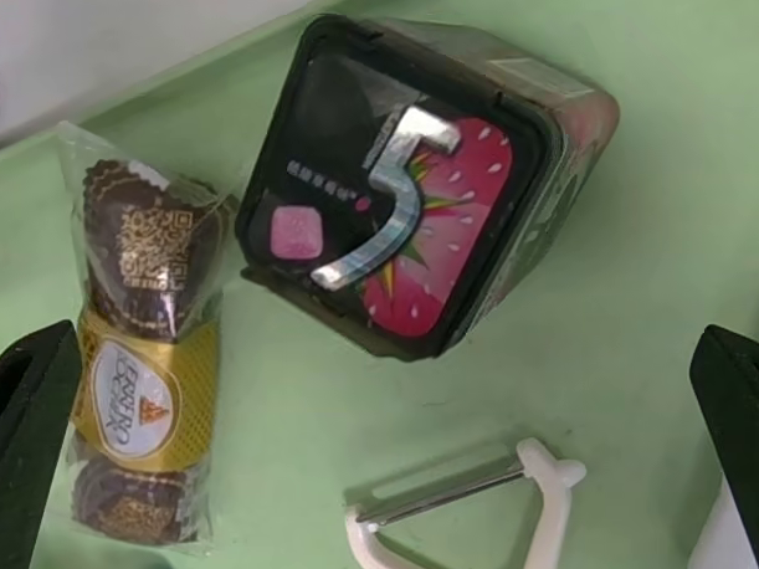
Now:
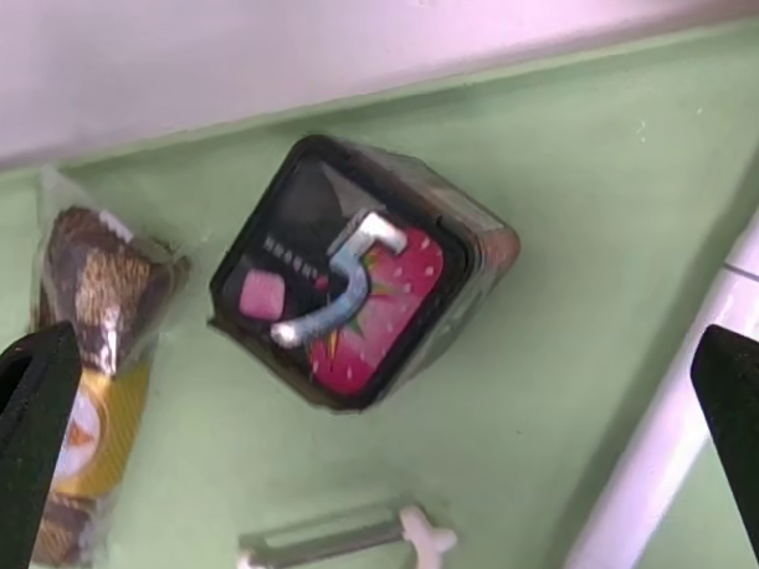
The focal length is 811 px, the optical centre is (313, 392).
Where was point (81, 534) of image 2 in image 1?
[177, 509]
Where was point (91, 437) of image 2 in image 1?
[165, 410]
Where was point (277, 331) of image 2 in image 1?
[319, 274]
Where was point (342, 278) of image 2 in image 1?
[387, 197]
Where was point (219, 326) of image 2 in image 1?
[254, 278]
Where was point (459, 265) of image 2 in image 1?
[532, 153]
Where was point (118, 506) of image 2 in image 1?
[212, 475]
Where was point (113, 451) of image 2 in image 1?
[193, 420]
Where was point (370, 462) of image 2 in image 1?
[475, 395]
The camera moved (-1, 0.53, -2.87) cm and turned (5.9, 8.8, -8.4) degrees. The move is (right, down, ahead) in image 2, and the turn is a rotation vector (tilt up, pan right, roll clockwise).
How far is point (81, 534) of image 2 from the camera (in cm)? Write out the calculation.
Match in image 1: (177, 509)
Lens distortion: small
Without the rotation = (177, 509) rotated by (-5.9, -8.8, 8.4) degrees = (17, 570)
Disparity in x = 17 - 81 = -64 px
Pixels from centre = 17 - 313 = -296 px
Depth = (focal length * move right - pixels from centre * move ahead) / disparity = (811 * (-1) - (-296) * (-2.87)) / (-64) = (-811 - 849.52) / (-64) = -1660.52 / (-64) = 25.9 cm
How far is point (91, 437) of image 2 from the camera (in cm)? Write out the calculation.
Match in image 1: (165, 410)
Lens distortion: small
Without the rotation = (165, 410) rotated by (-5.9, -8.8, 8.4) degrees = (23, 464)
Disparity in x = 23 - 91 = -68 px
Pixels from centre = 23 - 313 = -290 px
Depth = (focal length * move right - pixels from centre * move ahead) / disparity = (811 * (-1) - (-290) * (-2.87)) / (-68) = (-811 - 832.3) / (-68) = -1643.3 / (-68) = 24.2 cm
